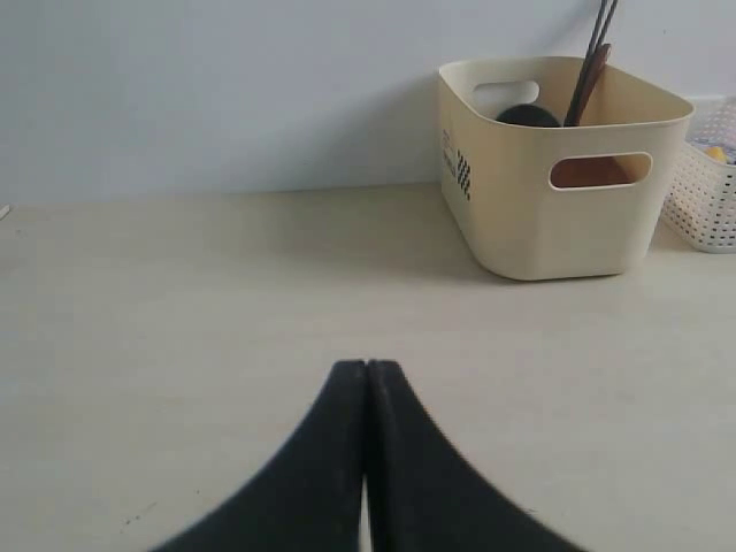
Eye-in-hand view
I'm curious how wide the cream bin near (553, 213) is. Roughly is fine.
About 23cm

How far away does the cream bin near (553, 213) sit from the point where this was shot? Roughly is fine.
About 45cm

